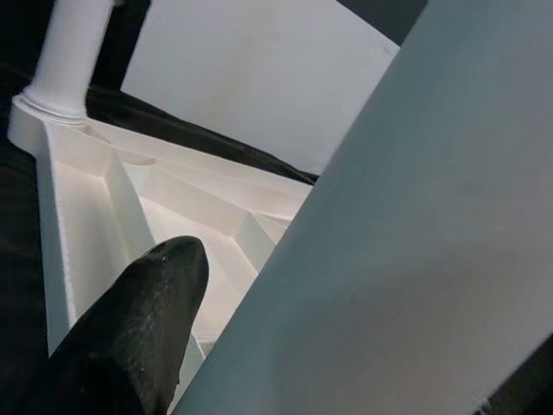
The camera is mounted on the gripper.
<question>From the viewpoint of this shot, is the table leg at (414, 225) under 30 mm away? Return a boolean.</question>
<answer>false</answer>
<question>How much distance lies between the table leg at (414, 225) and the point at (389, 187), point to point?</question>
<answer>About 8 mm.</answer>
<question>What's the depth to the point at (301, 276)?</question>
<answer>That's 70 mm.</answer>
